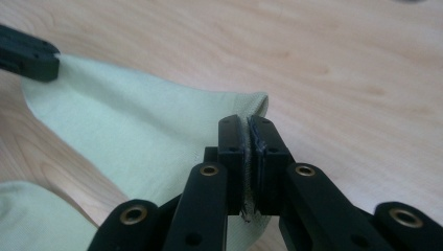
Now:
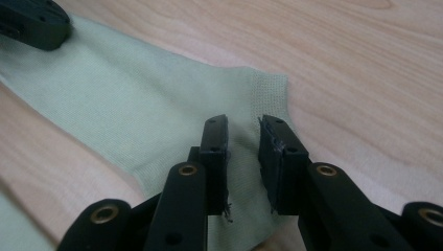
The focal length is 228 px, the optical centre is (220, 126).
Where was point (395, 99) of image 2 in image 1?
[329, 135]
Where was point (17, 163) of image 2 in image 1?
[85, 192]
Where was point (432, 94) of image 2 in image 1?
[352, 130]
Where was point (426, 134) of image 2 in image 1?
[349, 157]
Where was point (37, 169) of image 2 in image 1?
[98, 195]
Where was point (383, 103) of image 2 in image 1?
[322, 138]
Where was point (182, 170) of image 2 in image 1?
on the gripper
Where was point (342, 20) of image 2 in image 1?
[294, 83]
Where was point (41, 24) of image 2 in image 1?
moved
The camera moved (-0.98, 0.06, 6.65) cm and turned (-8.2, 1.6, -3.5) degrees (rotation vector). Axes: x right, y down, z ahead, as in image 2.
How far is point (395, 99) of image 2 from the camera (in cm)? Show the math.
Same point in image 1: (329, 135)
Lens distortion: small
Without the rotation = (329, 135) rotated by (8.2, -1.6, 3.5) degrees = (322, 109)
Shift in x = 322 - 395 = -73 px
Pixels from centre = 322 - 220 = 102 px
Depth = (focal length × move right - pixels from centre × move ahead) / shift = (228 × (-0.98) - 102 × 6.65) / (-73) = (-223.44 - 678.3) / (-73) = -901.74 / (-73) = 12.4 cm
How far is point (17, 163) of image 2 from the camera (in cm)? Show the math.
Same point in image 1: (85, 192)
Lens distortion: small
Without the rotation = (85, 192) rotated by (8.2, -1.6, 3.5) degrees = (77, 150)
Shift in x = 77 - 17 = 60 px
Pixels from centre = 77 - 220 = -143 px
Depth = (focal length × move right - pixels from centre × move ahead) / shift = (228 × (-0.98) - (-143) × 6.65) / 60 = (-223.44 - (-950.95)) / 60 = 727.51 / 60 = 12.1 cm
